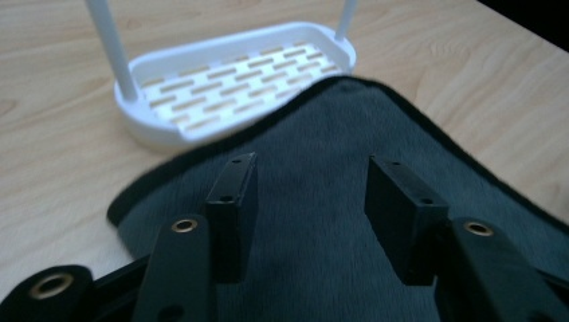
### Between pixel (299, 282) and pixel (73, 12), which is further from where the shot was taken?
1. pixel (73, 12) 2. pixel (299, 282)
1

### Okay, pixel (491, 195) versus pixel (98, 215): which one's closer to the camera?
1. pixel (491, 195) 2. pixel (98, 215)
2

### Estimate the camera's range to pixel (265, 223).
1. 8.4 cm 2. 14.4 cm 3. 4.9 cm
2

